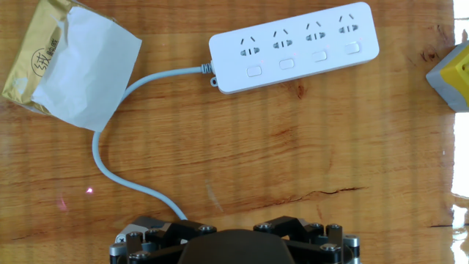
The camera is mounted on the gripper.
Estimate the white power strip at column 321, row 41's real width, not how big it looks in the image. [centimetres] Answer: About 7.6 cm.
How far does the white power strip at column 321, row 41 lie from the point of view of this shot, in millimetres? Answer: About 422 mm.
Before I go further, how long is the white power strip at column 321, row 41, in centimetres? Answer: About 21.1 cm.
